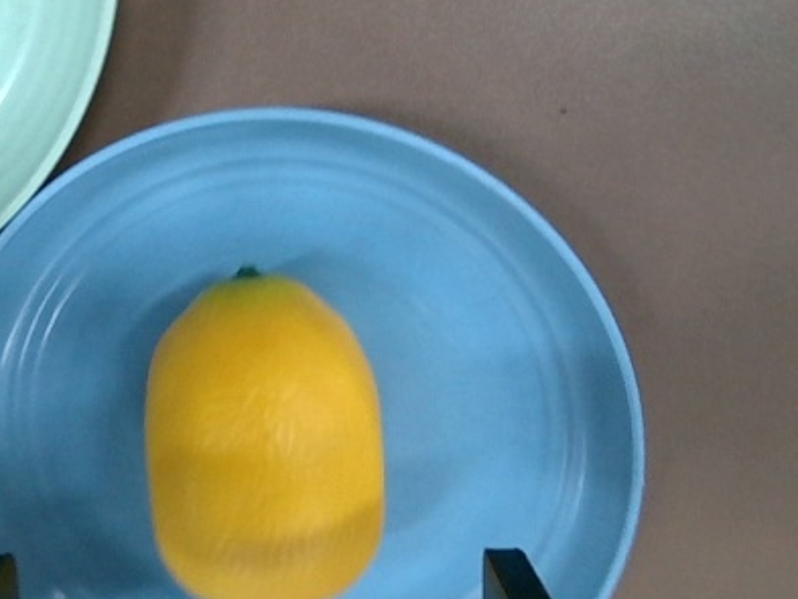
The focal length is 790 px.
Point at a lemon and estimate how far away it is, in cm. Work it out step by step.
Position in the image: (264, 439)
Edge pixels: (147, 444), (382, 444)
Apparent span = 382 - 147 = 235 px
Real span ~ 5.6 cm
Distance = focal length * real span / apparent span = 790 * 5.6 / 235 = 18.8 cm
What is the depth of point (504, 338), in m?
0.213
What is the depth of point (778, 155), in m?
0.209
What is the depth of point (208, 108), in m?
0.218
